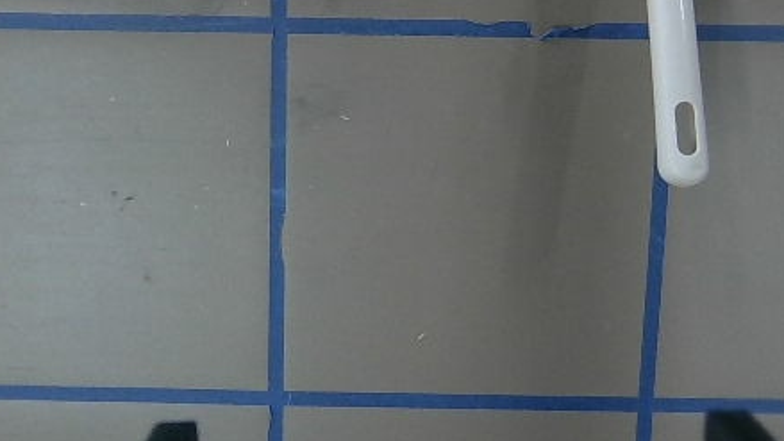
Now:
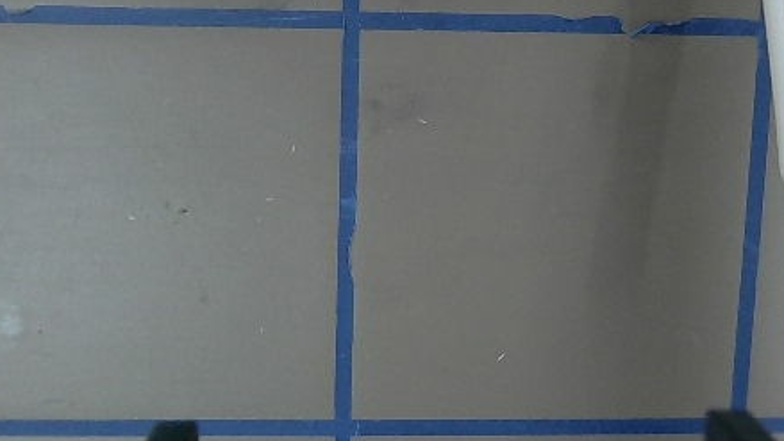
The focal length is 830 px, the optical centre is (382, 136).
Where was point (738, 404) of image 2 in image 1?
[645, 385]
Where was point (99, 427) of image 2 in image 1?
[56, 392]
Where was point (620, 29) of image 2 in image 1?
[529, 33]
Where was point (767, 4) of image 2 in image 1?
[650, 11]
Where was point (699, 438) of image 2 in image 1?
[611, 416]
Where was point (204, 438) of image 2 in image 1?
[150, 404]
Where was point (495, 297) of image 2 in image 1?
[415, 280]
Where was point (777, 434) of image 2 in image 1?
[688, 415]
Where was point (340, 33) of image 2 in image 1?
[269, 37]
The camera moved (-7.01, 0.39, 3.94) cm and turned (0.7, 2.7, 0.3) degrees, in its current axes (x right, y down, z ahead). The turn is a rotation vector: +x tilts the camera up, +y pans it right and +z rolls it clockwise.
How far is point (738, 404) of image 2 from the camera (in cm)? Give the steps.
Same point in image 1: (645, 385)
Lens distortion: small
Without the rotation = (645, 385) rotated by (-0.7, -2.7, -0.3) degrees = (605, 391)
Parallax in x = 605 − 738 = -133 px
Pixels from centre = 605 − 382 = 223 px
Depth = (focal length × move right − pixels from centre × move ahead) ÷ parallax = (830 × (-7.01) − 223 × 3.94) ÷ (-133) = (-5818.3 − 878.62) ÷ (-133) = -6696.92 ÷ (-133) = 50.4 cm
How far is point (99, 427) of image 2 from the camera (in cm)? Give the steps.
Same point in image 1: (56, 392)
Lens distortion: small
Without the rotation = (56, 392) rotated by (-0.7, -2.7, -0.3) degrees = (10, 410)
Parallax in x = 10 − 99 = -89 px
Pixels from centre = 10 − 382 = -372 px
Depth = (focal length × move right − pixels from centre × move ahead) ÷ parallax = (830 × (-7.01) − (-372) × 3.94) ÷ (-89) = (-5818.3 − (-1465.68)) ÷ (-89) = -4352.62 ÷ (-89) = 48.9 cm
